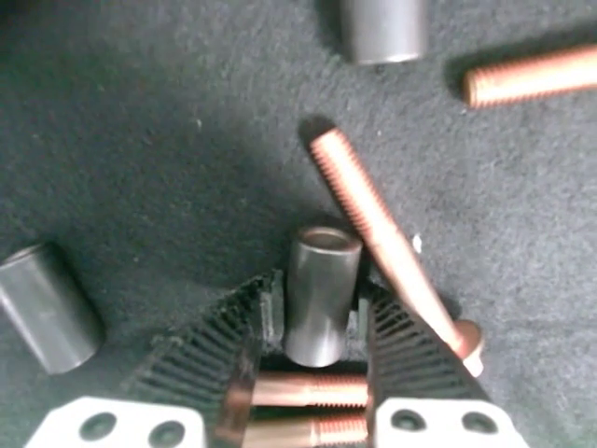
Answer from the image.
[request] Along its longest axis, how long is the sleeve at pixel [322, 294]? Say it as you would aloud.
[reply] four centimetres
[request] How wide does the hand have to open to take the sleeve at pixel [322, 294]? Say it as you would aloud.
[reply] two centimetres
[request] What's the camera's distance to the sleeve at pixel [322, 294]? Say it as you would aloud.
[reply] twelve centimetres
